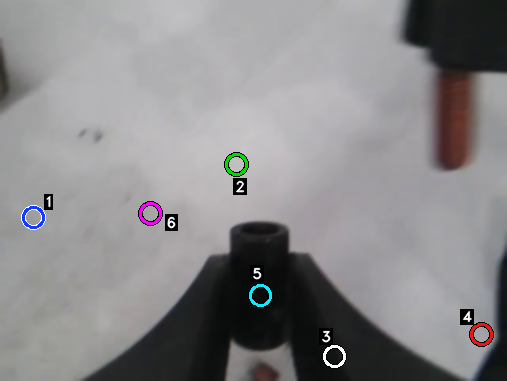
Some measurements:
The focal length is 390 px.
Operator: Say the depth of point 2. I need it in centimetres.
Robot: 33.2
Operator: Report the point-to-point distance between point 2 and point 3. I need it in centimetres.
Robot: 26.9
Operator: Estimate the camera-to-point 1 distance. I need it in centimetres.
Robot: 25.0
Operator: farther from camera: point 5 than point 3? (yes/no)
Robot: Yes
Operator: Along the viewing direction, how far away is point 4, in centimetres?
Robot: 37.3
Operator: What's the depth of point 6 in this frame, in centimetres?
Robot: 28.4
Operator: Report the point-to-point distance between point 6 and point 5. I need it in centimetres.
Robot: 19.3
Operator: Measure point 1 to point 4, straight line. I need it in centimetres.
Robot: 39.5
